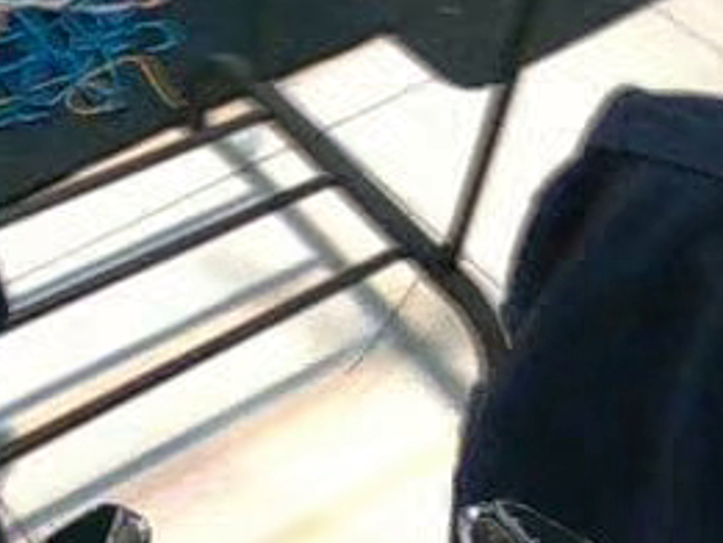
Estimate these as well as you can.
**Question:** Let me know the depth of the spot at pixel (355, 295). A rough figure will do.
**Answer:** 1.19 m.

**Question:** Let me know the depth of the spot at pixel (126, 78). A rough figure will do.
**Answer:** 1.32 m.

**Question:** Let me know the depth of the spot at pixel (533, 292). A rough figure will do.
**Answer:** 0.44 m.

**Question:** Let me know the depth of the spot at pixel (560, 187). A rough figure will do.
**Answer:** 0.41 m.

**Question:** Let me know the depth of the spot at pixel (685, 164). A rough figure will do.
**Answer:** 0.36 m.

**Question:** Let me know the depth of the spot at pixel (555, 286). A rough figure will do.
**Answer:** 0.41 m.

